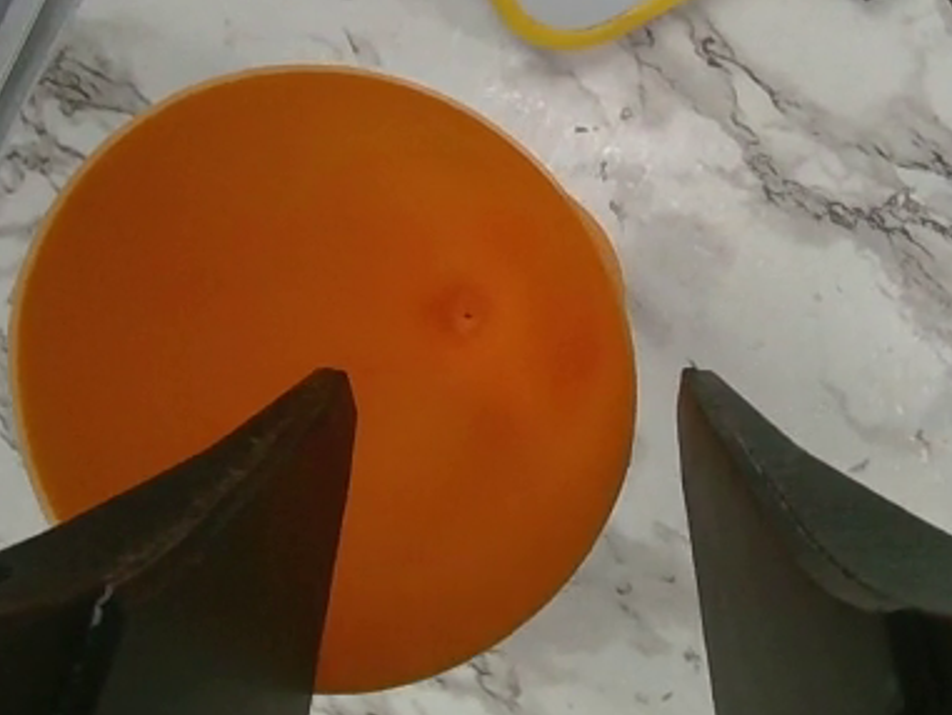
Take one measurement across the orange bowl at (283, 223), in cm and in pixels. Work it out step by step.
Real size ≈ 8.6 cm
Edges: (65, 187), (599, 531)
Size in pixels = √((599 − 65)² + (531 − 187)²) = 635 px
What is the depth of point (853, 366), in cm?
28.3
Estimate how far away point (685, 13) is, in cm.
28.3
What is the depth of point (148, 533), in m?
0.086
